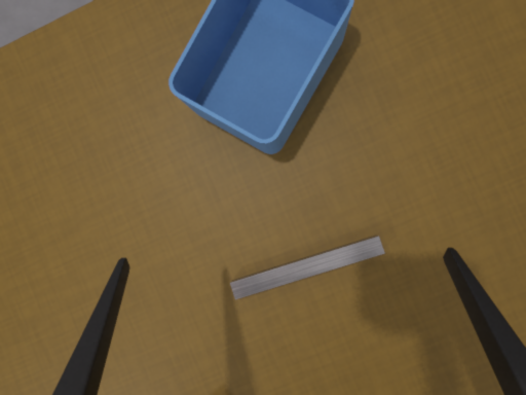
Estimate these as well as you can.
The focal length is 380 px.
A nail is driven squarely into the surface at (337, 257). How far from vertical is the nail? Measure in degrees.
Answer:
0
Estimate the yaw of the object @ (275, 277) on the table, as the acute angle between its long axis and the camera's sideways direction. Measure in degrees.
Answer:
18
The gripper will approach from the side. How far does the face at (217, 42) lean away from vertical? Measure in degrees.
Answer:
0
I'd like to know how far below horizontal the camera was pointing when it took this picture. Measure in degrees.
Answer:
85
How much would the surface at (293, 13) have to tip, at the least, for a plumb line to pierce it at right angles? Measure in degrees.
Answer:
0
